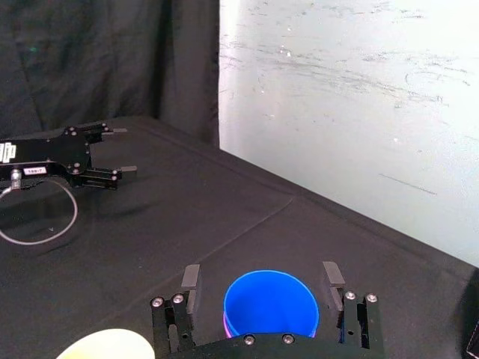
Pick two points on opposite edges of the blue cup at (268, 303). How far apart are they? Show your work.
Actual size ≈ 6.6 cm
Edge pixels: (224, 303), (316, 303)
Size in the image = 316 - 224 = 92 px
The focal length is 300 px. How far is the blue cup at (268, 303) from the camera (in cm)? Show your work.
Depth = focal length × actual size / size in the image = 300 × 6.6 / 92 = 21.5 cm
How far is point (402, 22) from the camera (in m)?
0.556
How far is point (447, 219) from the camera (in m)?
0.603
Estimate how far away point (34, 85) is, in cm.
65.2
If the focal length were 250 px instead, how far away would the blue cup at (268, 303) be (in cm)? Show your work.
Depth = focal length × actual size / size in the image = 250 × 6.6 / 92 = 17.9 cm
